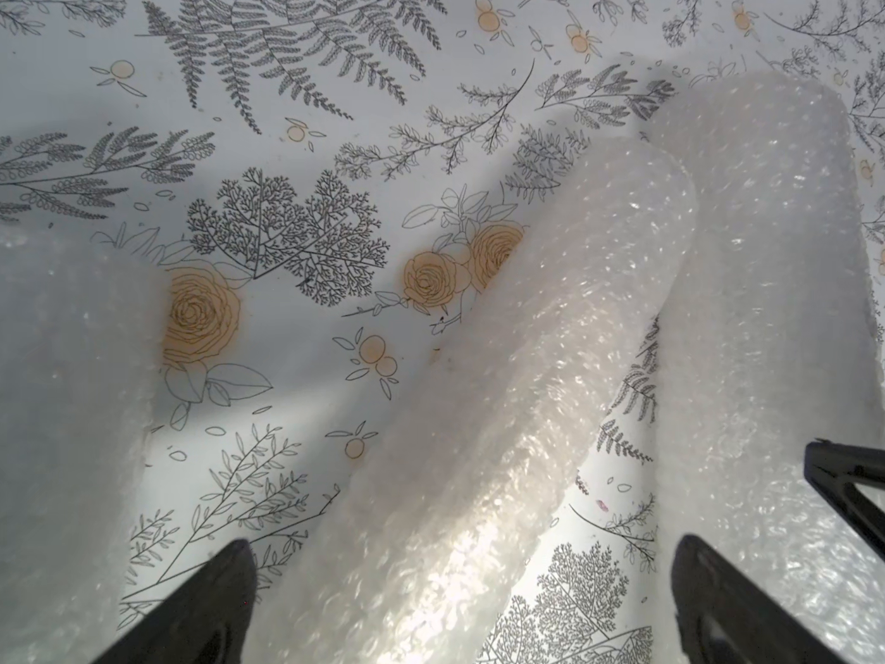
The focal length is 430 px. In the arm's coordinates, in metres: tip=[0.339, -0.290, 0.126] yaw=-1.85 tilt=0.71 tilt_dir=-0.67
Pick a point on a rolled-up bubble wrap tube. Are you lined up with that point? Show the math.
Rolled-up bubble wrap tube: pixel (766, 323)
Spot straight below the gripper: (410, 501)
Error right in the image ≈ 0.163 m
Error up in the image ≈ 0.063 m
Image right, in the arm's axes = (cos(yaw), sin(yaw)) = (cos(-1.85), sin(-1.85)) = (-0.276, -0.961)
Image up, in the arm's axes = (-sin(yaw), cos(yaw)) = (0.961, -0.276)
Move = error right * image right + error up * image up = 0.163 * (-0.276, -0.961) + 0.063 * (0.961, -0.276) = (0.016, -0.174) m
New position = tip + move = (0.339, -0.290) + (0.016, -0.174) = (0.355, -0.464) m
Distance to move = sqrt(0.016^2 + (-0.174)^2) = 0.175 m
Lined up (within 0.02 m)? 0.175 >= 0.02, so no
